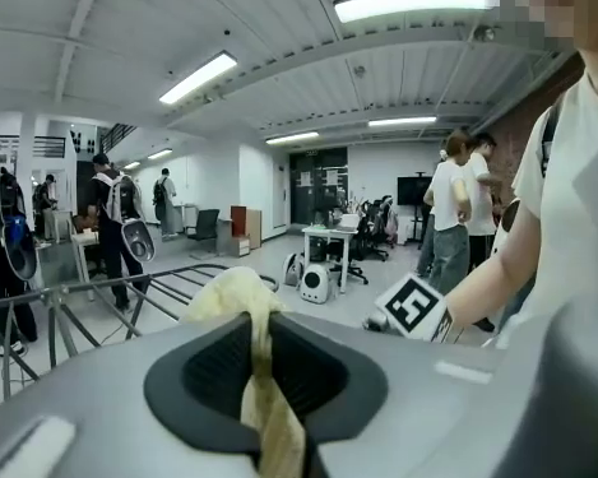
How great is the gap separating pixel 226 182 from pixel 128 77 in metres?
2.842

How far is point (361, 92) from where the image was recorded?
265.7cm

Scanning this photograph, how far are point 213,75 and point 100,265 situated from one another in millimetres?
3111

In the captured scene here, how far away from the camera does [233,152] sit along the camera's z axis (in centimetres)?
378.5

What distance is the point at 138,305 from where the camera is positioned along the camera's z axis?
1.802ft

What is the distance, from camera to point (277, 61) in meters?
1.778

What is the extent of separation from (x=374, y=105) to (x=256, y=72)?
2.347 m

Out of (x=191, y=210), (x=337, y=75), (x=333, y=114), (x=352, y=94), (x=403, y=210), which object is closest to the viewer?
(x=337, y=75)

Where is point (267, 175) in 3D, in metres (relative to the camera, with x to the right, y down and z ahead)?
(-0.817, -1.700, 4.870)

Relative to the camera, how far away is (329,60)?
1.649 m

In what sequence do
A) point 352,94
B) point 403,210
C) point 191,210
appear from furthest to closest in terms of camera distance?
point 403,210
point 191,210
point 352,94

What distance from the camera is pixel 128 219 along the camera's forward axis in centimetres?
136.1

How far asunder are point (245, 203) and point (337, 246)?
2.354 m

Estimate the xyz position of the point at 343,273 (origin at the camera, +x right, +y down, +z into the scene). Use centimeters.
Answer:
(54.8, 42.2, 238.6)

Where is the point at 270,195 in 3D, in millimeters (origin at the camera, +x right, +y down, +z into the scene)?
(-751, -1189, 5123)

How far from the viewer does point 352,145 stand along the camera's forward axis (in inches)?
206.98

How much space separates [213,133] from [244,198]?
182.6cm

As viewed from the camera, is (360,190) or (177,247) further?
(360,190)

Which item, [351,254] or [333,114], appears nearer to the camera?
[351,254]

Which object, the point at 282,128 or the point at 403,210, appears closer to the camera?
the point at 282,128

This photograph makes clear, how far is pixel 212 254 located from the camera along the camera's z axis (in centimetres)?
371.6

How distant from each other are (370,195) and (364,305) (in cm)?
397.8

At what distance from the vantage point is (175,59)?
53.25 inches
